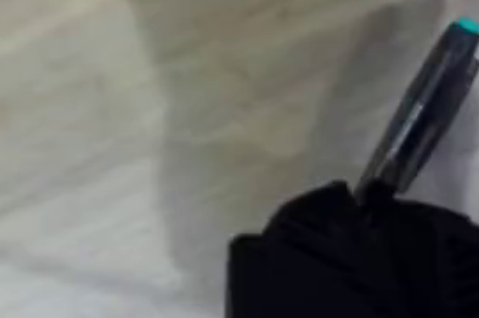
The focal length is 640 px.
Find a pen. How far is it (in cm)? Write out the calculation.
Position in the image: (421, 119)
Edge pixels: (388, 183), (474, 21)
Size in the image = √((474 - 388)² + (183 - 21)²) = 183 px
Real size ≈ 5.2 cm
Depth = focal length · real size / size in the image = 640 · 5.2 / 183 = 18.2 cm
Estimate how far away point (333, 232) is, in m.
0.168
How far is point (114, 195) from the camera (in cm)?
23.1
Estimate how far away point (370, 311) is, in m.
0.140
